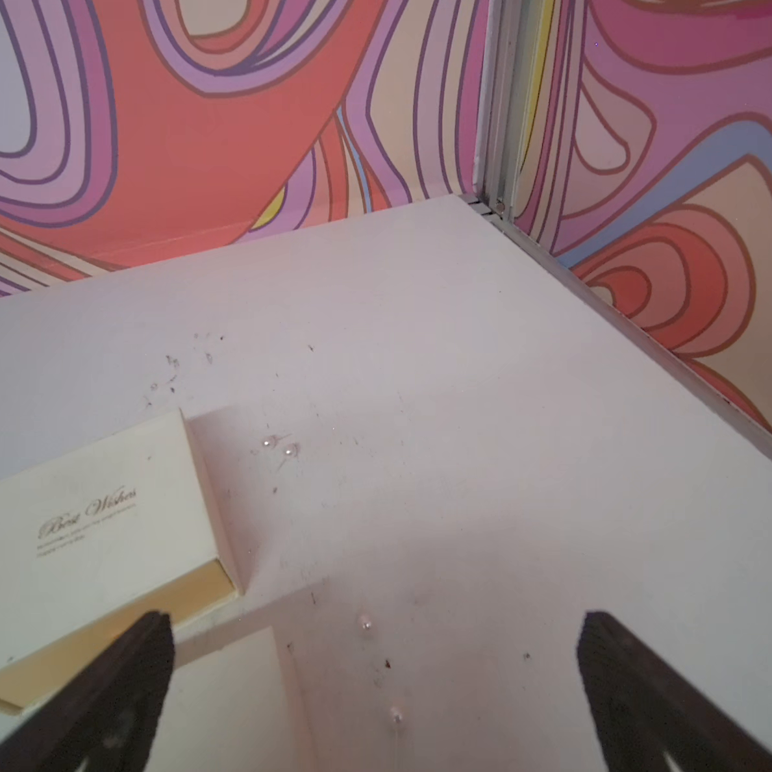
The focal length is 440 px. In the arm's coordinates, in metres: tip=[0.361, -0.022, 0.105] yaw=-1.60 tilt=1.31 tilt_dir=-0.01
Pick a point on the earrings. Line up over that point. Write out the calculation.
Earrings: pixel (267, 443)
Going straight down, the gripper lands at: (392, 744)
Offset right in the image ≈ -0.071 m
Offset up in the image ≈ 0.133 m
Image right, in the arm's axes = (cos(yaw), sin(yaw)) = (cos(-1.60), sin(-1.60)) = (-0.029, -1.000)
Image up, in the arm's axes = (-sin(yaw), cos(yaw)) = (1.000, -0.029)
Move = offset right × image right + offset up × image up = -0.071 × (-0.029, -1.000) + 0.133 × (1.000, -0.029) = (0.135, 0.067) m
Goal = tip + move = (0.361, -0.022) + (0.135, 0.067) = (0.496, 0.045) m
Length of the move = √(0.135² + 0.067²) = 0.151 m
Already lined up (within 0.02 m)? 0.151 ≥ 0.02, so no
